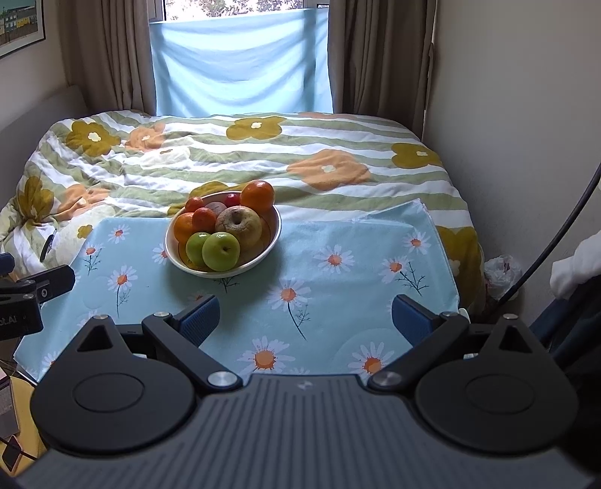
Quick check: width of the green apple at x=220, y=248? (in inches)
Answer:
2.1 inches
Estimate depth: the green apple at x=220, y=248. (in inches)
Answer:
14.3 inches
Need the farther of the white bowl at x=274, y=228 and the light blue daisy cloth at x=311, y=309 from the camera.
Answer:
the white bowl
